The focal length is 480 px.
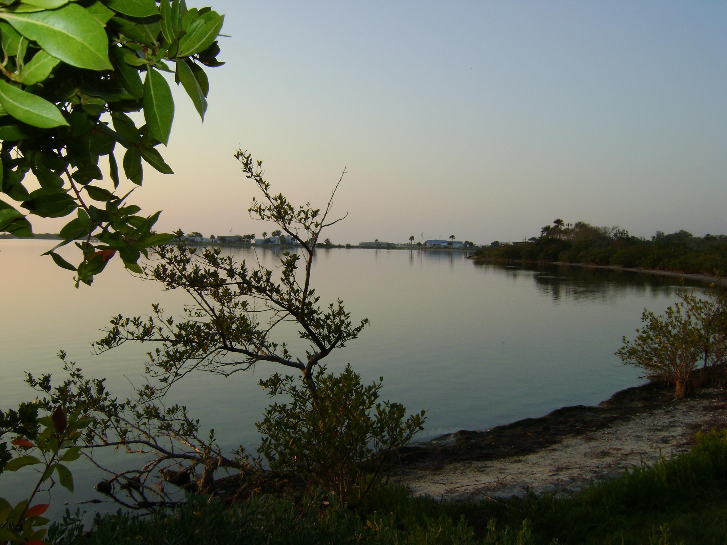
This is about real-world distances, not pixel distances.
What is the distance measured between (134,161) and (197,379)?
14084 mm

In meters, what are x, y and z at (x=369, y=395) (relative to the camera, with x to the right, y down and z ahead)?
(0.06, 1.27, 4.97)

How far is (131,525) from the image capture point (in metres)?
2.30

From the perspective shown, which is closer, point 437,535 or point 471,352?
point 437,535

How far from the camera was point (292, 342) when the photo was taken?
18.5 metres

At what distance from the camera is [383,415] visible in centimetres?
511

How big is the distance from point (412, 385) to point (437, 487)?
666cm

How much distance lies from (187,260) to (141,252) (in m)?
5.05

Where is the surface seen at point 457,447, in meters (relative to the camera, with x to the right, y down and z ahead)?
(1.84, 3.44, 9.47)

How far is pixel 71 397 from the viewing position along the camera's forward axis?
5.52 meters

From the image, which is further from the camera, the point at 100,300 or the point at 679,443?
the point at 100,300

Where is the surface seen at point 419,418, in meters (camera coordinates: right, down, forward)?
(0.55, 1.44, 4.74)

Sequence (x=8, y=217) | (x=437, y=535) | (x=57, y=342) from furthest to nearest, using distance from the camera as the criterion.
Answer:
(x=57, y=342)
(x=437, y=535)
(x=8, y=217)

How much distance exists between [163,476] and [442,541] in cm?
556

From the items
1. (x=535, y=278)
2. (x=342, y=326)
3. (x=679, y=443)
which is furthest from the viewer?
(x=535, y=278)

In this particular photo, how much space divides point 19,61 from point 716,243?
3453 inches

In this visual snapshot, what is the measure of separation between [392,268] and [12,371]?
200 ft

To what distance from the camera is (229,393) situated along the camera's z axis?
12.8 m

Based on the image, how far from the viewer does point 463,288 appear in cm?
4472

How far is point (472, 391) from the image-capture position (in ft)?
44.8

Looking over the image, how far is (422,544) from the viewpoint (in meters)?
3.36

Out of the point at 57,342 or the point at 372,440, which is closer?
the point at 372,440

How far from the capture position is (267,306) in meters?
6.05
